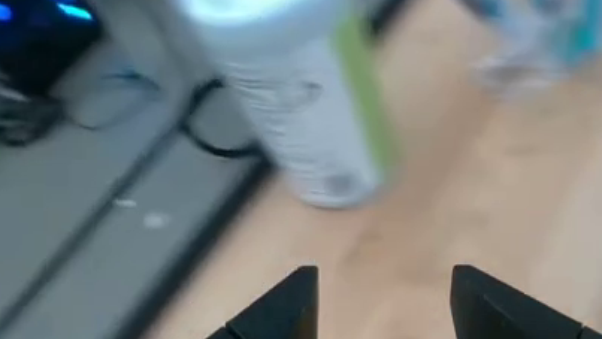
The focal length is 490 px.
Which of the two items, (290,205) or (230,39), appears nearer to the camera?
(230,39)

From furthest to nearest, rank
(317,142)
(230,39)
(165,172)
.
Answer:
(165,172) > (317,142) > (230,39)

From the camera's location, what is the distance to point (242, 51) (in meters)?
0.291

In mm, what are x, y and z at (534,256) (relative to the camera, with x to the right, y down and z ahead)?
(179, 67, 356)

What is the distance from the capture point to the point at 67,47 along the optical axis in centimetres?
226.9

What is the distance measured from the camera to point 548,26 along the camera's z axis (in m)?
0.403

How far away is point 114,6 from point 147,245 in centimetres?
144.3

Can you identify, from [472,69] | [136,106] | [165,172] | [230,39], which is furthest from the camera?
[136,106]

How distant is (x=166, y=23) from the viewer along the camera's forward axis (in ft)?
7.407

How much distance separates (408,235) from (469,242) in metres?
0.050

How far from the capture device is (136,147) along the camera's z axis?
1865mm

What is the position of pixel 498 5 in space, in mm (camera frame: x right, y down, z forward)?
(159, -132, 385)

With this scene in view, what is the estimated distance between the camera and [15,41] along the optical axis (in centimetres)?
212.7

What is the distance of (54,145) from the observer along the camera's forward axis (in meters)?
2.029

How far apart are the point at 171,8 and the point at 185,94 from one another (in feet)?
2.001

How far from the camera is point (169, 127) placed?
1863 millimetres

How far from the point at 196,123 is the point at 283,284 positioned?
5.677 feet

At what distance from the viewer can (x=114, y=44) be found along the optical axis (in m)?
2.304

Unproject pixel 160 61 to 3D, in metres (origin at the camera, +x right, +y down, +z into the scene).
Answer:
(-0.586, -0.450, 2.111)

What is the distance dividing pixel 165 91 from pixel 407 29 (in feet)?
5.242

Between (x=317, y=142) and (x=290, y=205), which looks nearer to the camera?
(x=317, y=142)

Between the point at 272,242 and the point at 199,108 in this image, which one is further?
the point at 199,108

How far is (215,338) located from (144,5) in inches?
101.48
